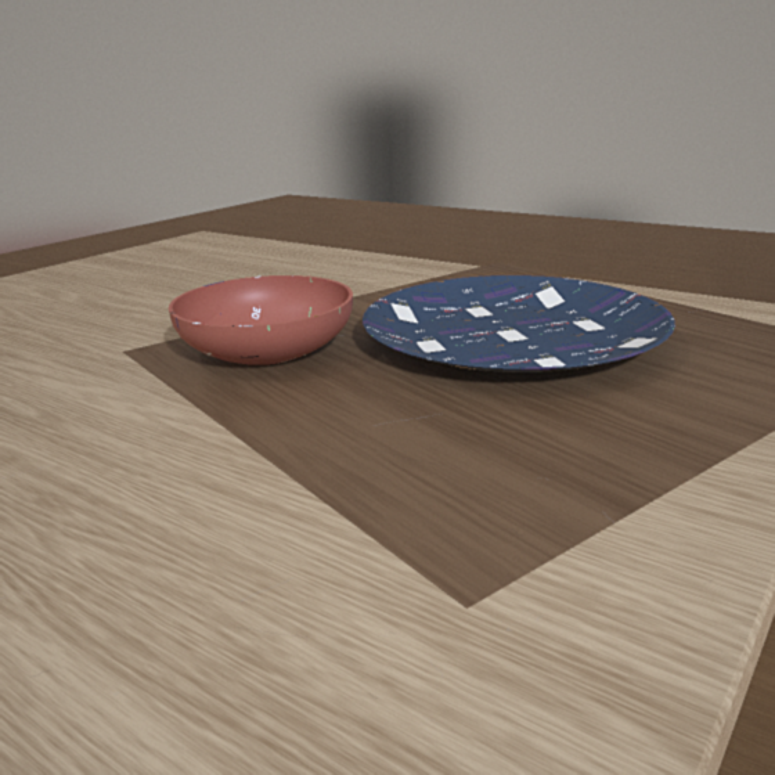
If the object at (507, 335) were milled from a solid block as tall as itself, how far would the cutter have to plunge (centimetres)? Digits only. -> 1.5
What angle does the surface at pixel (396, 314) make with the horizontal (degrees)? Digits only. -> 24
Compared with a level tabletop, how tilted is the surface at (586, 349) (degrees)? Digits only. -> 0
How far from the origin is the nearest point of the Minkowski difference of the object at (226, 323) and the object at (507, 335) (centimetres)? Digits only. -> 1.0
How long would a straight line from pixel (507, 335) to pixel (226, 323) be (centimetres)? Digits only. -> 19.8
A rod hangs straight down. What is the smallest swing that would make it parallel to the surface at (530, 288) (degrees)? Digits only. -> 65
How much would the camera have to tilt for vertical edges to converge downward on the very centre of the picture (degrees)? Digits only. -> 67
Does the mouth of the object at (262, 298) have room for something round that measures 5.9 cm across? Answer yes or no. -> Yes
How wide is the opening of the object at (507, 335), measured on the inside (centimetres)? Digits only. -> 19.9
